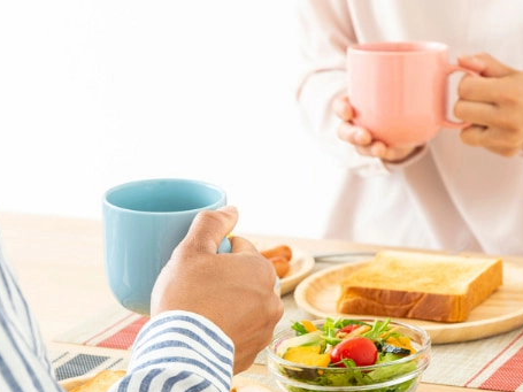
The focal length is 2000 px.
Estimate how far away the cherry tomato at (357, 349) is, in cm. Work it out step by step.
Edges: (332, 349), (377, 355)
Real size: about 3.1 cm
Apparent size = sqrt((377 - 332)^2 + (355 - 349)^2) = 45 px
Distance from the camera = focal length * real size / apparent size = 2000 * 3.1 / 45 = 137.8 cm
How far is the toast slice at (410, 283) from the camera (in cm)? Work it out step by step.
Edges: (342, 281), (493, 292)
Real size: about 12.2 cm
Apparent size = sqrt((493 - 342)^2 + (292 - 281)^2) = 151 px
Distance from the camera = focal length * real size / apparent size = 2000 * 12.2 / 151 = 161.6 cm
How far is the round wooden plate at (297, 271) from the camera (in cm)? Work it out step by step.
Edges: (298, 248), (283, 295)
Real size: about 4.2 cm
Apparent size = sqrt((298 - 283)^2 + (295 - 248)^2) = 49 px
Distance from the camera = focal length * real size / apparent size = 2000 * 4.2 / 49 = 171.4 cm
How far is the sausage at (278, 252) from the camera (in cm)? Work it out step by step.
Edges: (260, 252), (292, 254)
Real size: about 2.8 cm
Apparent size = sqrt((292 - 260)^2 + (254 - 252)^2) = 32 px
Distance from the camera = focal length * real size / apparent size = 2000 * 2.8 / 32 = 175.0 cm
